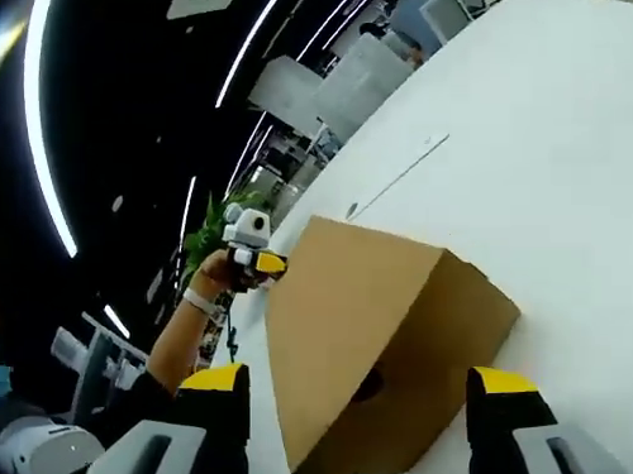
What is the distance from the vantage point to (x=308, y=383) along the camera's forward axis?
0.15 m

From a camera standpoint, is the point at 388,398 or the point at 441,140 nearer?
the point at 388,398

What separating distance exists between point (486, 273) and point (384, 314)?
11.7 cm

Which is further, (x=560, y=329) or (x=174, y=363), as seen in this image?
(x=174, y=363)

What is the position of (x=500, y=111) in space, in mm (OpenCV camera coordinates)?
(224, -163, 250)

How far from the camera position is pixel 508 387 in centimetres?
6.6

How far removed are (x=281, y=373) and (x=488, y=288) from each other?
0.17m

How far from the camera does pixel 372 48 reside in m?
0.87

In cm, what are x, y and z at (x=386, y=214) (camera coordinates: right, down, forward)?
(10.6, -3.5, 39.5)

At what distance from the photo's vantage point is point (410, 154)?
0.42 meters

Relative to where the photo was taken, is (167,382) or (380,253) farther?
(167,382)

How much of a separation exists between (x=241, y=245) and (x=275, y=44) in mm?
5348

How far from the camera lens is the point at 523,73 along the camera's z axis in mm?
230

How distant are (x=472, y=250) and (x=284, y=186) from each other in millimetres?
5966

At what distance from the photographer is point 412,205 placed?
34.1cm

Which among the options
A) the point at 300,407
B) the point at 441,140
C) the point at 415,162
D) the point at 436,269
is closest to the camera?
the point at 436,269

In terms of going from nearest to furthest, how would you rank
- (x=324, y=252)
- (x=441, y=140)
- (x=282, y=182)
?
(x=324, y=252) → (x=441, y=140) → (x=282, y=182)

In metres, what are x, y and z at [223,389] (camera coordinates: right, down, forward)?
(-0.037, 0.057, 0.086)

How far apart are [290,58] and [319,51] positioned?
65.7cm

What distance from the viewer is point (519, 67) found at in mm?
242

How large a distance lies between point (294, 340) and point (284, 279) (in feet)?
0.48

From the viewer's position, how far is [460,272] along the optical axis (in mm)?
113

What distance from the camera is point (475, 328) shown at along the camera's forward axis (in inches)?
4.79
